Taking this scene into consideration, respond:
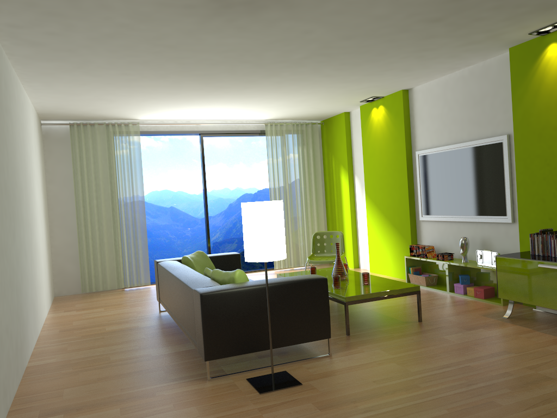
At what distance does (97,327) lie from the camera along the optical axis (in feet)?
17.0

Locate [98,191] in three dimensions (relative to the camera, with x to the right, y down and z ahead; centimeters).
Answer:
(-276, -26, 739)

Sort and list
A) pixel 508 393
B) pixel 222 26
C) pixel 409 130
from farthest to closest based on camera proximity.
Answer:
pixel 409 130 > pixel 222 26 > pixel 508 393

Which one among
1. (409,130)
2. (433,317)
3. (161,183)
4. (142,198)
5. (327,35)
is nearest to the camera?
(327,35)

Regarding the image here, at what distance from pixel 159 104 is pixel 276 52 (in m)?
2.56

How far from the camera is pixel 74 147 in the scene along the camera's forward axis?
7.28 metres

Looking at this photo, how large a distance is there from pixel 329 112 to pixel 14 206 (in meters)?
5.31

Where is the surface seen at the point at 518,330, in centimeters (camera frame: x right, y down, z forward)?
(206, 104, 413)

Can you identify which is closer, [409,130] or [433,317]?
[433,317]

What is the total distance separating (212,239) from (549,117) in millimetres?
10973

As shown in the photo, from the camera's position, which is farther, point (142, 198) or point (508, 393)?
point (142, 198)

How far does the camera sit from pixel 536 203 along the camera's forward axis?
15.5 feet

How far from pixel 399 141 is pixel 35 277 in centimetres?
484

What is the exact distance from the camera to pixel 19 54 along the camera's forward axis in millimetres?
4152

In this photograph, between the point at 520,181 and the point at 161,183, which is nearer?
the point at 520,181

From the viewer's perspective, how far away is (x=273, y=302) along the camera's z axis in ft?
11.7

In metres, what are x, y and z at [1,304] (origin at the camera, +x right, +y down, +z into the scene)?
(-1.80, 0.62, 3.14)

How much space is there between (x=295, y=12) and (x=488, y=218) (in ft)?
10.8

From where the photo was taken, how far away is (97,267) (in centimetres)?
736

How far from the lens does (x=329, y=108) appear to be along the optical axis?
767cm

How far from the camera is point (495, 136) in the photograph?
524 centimetres

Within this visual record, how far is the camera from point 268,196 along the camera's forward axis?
14.5 m

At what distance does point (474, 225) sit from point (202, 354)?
145 inches
